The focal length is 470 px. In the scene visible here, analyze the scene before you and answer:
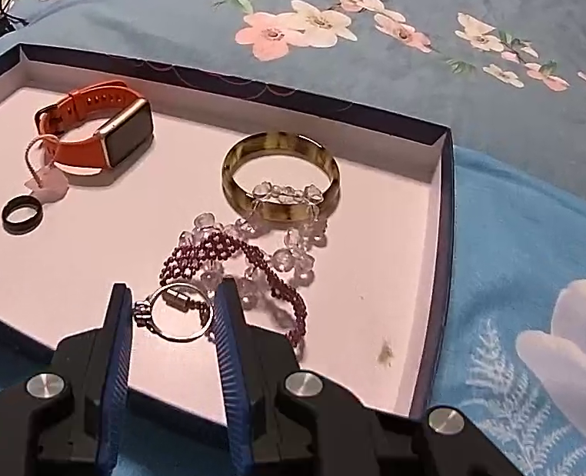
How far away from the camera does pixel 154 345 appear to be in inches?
7.10

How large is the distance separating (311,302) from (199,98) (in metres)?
0.145

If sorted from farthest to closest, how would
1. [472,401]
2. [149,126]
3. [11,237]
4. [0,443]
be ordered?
1. [149,126]
2. [11,237]
3. [472,401]
4. [0,443]

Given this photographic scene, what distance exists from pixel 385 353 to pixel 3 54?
305 mm

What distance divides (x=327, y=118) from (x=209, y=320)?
134mm

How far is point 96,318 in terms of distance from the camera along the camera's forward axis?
184 millimetres

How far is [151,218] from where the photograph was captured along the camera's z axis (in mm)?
224

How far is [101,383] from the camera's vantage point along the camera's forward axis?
3.15 inches

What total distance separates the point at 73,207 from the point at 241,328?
15.9cm

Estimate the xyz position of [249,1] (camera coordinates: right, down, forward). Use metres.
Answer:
(-0.041, -0.279, 0.511)

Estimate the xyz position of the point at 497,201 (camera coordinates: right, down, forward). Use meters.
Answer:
(0.118, -0.017, 0.252)

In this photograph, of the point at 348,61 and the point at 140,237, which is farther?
the point at 348,61

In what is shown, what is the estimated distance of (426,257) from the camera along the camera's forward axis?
0.221 metres

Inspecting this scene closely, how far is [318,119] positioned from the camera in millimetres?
262

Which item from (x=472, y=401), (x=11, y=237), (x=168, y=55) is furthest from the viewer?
(x=168, y=55)

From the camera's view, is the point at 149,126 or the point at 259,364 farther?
the point at 149,126

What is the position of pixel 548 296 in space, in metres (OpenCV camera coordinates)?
(0.133, 0.033, 0.216)

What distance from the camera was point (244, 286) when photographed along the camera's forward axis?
198mm

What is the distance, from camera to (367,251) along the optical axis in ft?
0.740

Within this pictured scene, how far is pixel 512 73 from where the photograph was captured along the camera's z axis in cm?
56.9

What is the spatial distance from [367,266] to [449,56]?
0.448 metres

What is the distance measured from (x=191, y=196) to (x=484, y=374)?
6.52 inches

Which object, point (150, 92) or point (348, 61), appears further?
point (348, 61)
